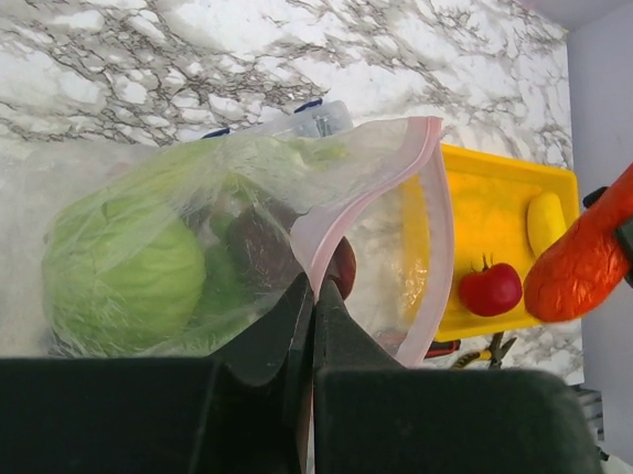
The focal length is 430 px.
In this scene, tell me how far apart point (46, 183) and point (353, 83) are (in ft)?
1.20

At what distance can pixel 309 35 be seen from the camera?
1.715ft

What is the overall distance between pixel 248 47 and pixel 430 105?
286 mm

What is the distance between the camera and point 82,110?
1.265ft

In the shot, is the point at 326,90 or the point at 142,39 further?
the point at 326,90

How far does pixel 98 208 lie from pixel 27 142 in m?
0.18

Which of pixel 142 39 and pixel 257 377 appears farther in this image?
pixel 142 39

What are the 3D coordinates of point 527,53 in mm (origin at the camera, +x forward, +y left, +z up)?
(785, -395, 344)

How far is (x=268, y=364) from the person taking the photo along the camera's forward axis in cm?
7.6

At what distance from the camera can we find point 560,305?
0.722ft

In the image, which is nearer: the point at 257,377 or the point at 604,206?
the point at 257,377

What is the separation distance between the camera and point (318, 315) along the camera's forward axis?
10.7cm

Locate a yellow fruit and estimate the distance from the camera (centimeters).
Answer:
(546, 222), 69.4 centimeters

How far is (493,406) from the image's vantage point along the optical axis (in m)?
0.03

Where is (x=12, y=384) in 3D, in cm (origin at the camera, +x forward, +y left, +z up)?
(3.3, 2.3, -1.1)

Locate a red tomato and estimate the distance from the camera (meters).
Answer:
(491, 290), 0.572 meters

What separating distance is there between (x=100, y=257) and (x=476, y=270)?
0.55 metres

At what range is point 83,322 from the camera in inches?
8.78

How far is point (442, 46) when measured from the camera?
2.150 ft

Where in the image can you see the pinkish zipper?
(441,225)

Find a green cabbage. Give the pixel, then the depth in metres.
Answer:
(126, 280), 0.221 metres
